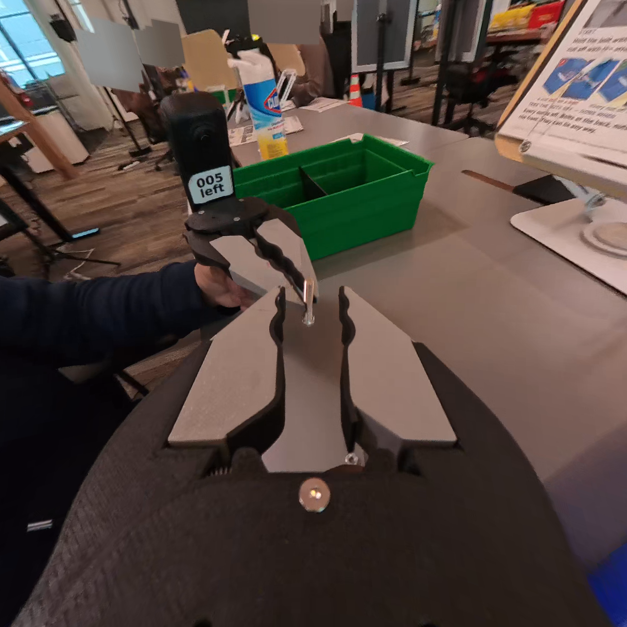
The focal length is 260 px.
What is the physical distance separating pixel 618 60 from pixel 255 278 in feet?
1.377

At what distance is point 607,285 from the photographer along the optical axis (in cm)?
30.9

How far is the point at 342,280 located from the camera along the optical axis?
1.263ft

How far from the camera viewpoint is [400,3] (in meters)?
0.962

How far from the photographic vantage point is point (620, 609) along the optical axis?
140 millimetres

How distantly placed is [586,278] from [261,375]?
428 millimetres

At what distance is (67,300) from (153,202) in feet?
10.154

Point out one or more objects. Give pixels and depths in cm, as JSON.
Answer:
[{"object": "green divided bin", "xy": [339, 203], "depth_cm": 36.1}, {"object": "spray bottle", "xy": [266, 112], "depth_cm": 67.8}, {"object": "bolt", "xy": [308, 310], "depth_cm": 17.2}, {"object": "stand", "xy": [559, 112], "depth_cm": 29.8}]

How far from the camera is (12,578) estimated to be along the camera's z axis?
0.615 feet

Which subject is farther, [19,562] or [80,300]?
[80,300]

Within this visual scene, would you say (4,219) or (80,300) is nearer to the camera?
(80,300)

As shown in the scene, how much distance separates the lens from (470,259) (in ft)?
1.224

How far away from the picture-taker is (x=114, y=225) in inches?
101.06

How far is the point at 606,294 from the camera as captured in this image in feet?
0.987

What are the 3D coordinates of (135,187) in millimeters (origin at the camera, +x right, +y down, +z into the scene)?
(-2196, -1555, 3249)

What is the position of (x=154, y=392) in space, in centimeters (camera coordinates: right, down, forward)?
(-4.5, 2.2, 7.4)

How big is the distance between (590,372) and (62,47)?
24.646ft
